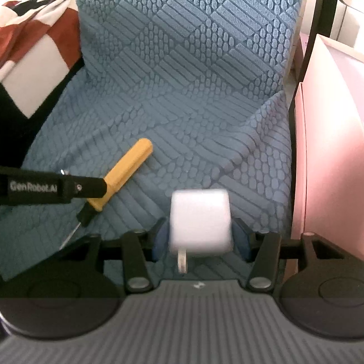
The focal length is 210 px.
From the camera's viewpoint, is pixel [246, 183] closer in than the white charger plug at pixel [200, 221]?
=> no
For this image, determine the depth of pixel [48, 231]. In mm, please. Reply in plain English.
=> From the lens, pixel [48, 231] is about 238 millimeters away.
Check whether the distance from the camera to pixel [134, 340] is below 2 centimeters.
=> no
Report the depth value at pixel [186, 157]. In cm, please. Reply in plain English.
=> From the viewpoint of this photo, pixel [186, 157] is 25.3 centimeters away.
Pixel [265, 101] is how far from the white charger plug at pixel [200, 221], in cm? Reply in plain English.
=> Measured point to point, the white charger plug at pixel [200, 221] and pixel [265, 101] are 22.2 centimeters apart.
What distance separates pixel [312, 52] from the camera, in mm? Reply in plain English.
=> Pixel [312, 52] lies at roughly 187 millimeters from the camera.
